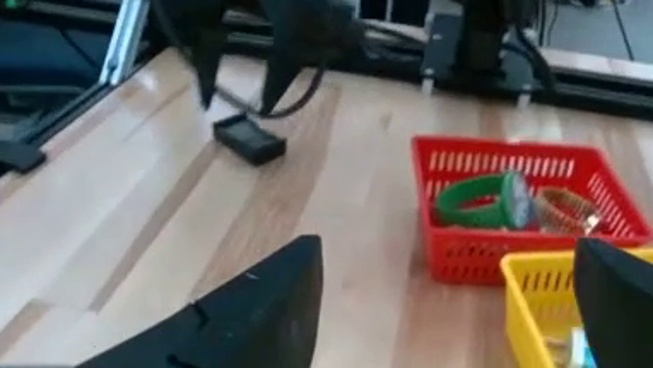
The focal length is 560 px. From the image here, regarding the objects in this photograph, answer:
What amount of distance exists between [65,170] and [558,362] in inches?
15.43

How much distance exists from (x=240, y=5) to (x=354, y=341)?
0.821 ft

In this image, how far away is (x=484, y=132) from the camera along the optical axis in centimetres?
54.3

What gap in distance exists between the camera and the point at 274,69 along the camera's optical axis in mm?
470

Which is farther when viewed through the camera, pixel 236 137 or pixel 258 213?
pixel 236 137

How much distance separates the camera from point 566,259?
318 mm

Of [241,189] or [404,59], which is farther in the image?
[404,59]

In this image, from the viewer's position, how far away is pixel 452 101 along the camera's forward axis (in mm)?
596

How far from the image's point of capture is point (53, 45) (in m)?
0.93

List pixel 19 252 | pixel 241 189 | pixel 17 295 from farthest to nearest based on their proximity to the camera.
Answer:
1. pixel 241 189
2. pixel 19 252
3. pixel 17 295

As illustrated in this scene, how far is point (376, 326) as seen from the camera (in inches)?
13.65

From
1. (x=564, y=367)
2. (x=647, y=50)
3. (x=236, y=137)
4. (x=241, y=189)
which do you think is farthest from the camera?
(x=647, y=50)

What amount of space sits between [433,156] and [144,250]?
0.717ft

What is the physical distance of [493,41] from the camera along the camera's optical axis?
22.84 inches

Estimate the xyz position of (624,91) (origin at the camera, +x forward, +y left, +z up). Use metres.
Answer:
(0.609, -0.351, 0.108)

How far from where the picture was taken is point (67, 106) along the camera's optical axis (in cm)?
54.6

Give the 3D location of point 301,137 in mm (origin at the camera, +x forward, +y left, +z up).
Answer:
(521, 21, 43)

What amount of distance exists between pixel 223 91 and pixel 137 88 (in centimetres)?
8.6

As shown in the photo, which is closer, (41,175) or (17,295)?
(17,295)

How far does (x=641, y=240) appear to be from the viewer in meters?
0.33

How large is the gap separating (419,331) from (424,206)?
79mm

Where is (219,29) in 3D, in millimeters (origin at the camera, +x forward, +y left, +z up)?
(408, 75, 111)

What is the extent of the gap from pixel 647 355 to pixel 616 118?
58.2 cm
